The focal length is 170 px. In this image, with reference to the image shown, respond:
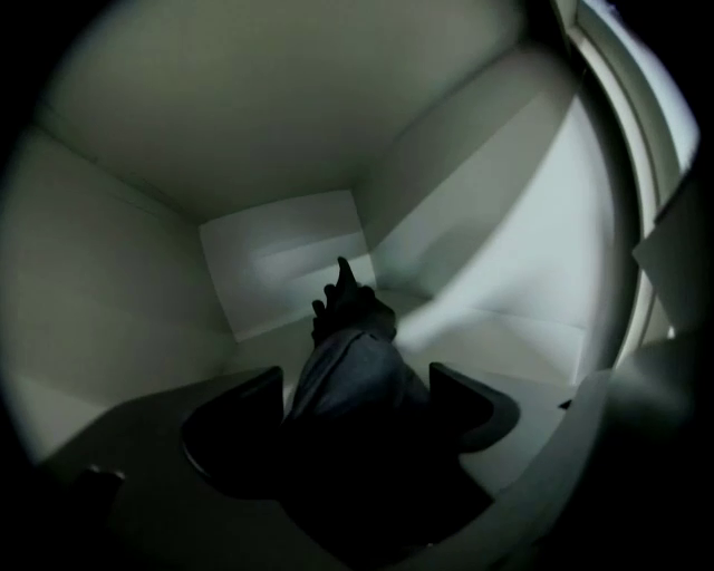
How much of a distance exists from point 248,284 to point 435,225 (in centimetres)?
30.5

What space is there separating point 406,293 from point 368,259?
114 millimetres

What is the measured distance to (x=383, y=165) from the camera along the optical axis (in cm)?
22.7

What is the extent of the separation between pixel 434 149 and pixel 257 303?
1.133 ft

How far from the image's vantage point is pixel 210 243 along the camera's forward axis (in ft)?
0.760

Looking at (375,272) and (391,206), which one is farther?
(375,272)

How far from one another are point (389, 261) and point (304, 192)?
0.200 m

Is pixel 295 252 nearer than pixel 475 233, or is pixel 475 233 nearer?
pixel 475 233

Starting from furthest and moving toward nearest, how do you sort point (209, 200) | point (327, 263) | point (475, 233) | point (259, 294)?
point (327, 263) > point (259, 294) > point (209, 200) > point (475, 233)

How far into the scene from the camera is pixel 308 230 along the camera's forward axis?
29.9 centimetres

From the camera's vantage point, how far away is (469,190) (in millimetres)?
137

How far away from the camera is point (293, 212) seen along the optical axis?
0.937ft

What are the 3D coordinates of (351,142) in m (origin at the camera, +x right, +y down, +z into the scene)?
(-0.005, -0.178, 0.174)

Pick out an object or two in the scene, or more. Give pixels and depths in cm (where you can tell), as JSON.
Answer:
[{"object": "open beige metal locker", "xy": [285, 255], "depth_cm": 28.6}, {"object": "dark folded fabric umbrella", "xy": [351, 335]}]

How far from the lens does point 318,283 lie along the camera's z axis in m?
0.314

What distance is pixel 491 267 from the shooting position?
14.6cm

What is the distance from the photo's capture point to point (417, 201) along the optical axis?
20.0 centimetres

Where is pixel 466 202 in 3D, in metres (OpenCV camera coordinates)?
(0.114, -0.084, 0.145)
